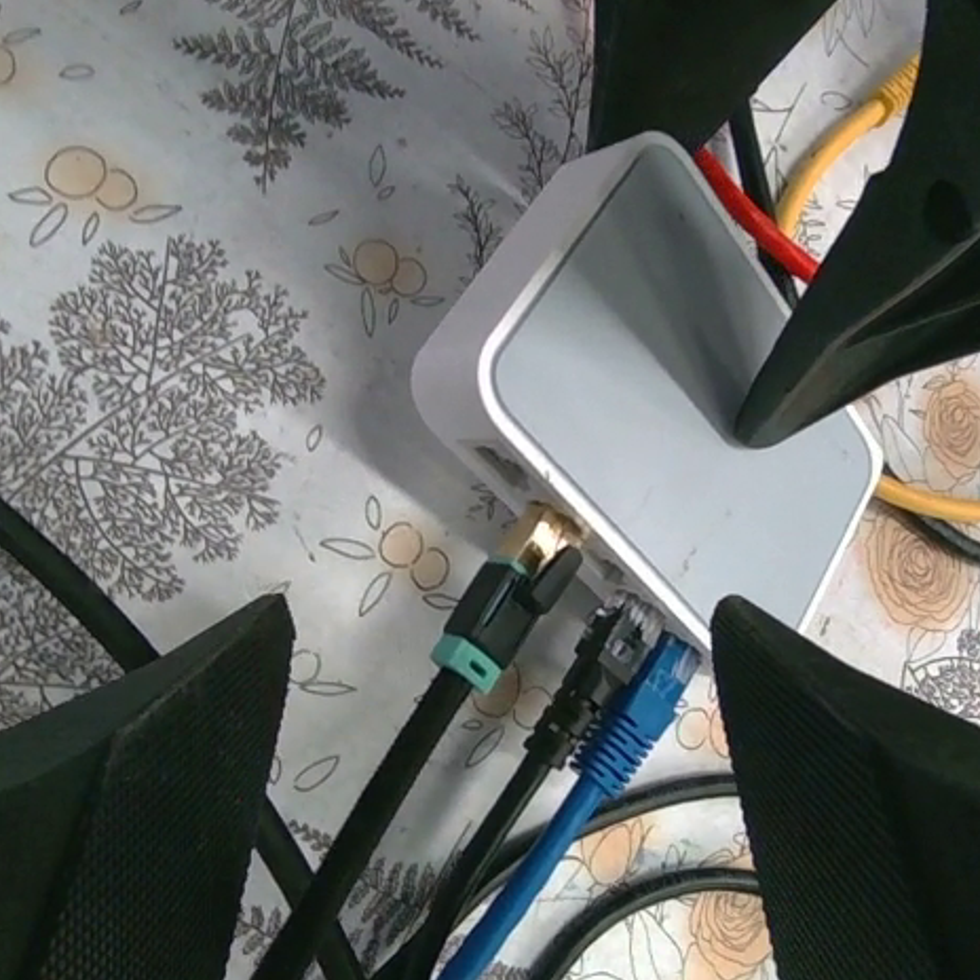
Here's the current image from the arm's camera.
forward reach from fingertips to the floral cloth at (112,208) (metres): 0.073
required lateral move for the floral cloth: left
